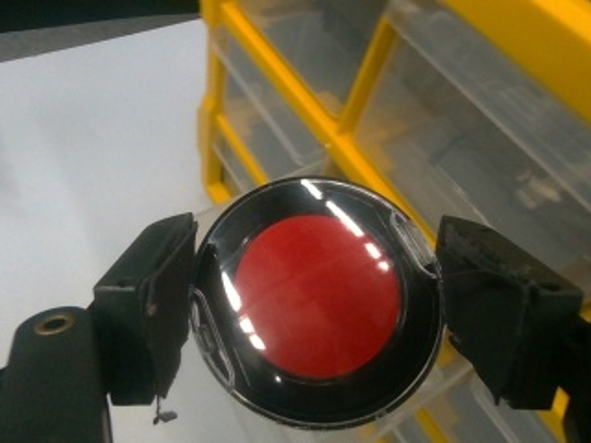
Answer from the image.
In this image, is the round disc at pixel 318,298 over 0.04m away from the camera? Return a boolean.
true
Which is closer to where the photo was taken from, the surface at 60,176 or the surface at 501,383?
the surface at 501,383
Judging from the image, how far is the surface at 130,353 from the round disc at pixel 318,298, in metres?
approximately 0.038m
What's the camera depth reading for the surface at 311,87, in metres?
approximately 0.211m
